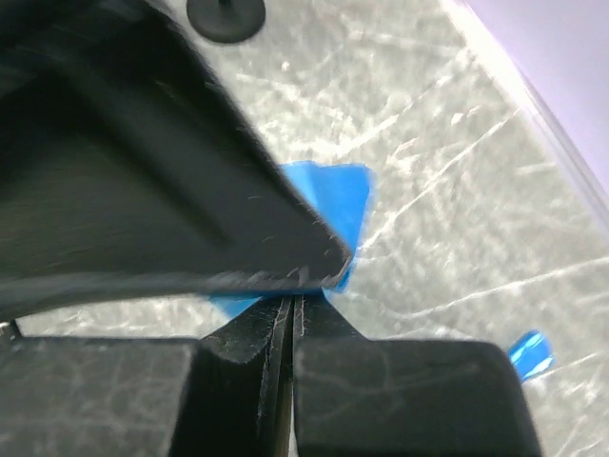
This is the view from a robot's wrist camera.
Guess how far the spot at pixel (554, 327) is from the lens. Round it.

Around 48 centimetres.

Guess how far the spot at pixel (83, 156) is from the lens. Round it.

Around 7 centimetres.

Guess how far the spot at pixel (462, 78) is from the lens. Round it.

Around 55 centimetres.

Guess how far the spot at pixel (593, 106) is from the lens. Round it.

Around 49 centimetres.

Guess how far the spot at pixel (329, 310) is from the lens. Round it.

Around 10 centimetres.

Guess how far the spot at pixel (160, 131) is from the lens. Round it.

Around 8 centimetres.

